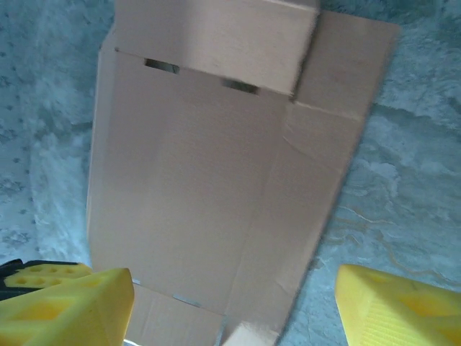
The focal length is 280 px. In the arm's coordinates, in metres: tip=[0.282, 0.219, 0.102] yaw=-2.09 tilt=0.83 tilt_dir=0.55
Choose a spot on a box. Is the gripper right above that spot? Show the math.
Box: at (217, 178)
Spot straight below the gripper: (341, 226)
Error right in the image ≈ -0.073 m
Error up in the image ≈ 0.025 m
Image right, in the arm's axes = (cos(yaw), sin(yaw)) = (cos(-2.09), sin(-2.09)) = (-0.496, -0.868)
Image up, in the arm's axes = (-sin(yaw), cos(yaw)) = (0.868, -0.496)
Move = error right * image right + error up * image up = -0.073 * (-0.496, -0.868) + 0.025 * (0.868, -0.496) = (0.058, 0.051) m
New position = tip + move = (0.282, 0.219) + (0.058, 0.051) = (0.340, 0.270) m
Distance to move = sqrt(0.058^2 + 0.051^2) = 0.077 m
Lined up (within 0.02 m)? 0.077 >= 0.02, so no
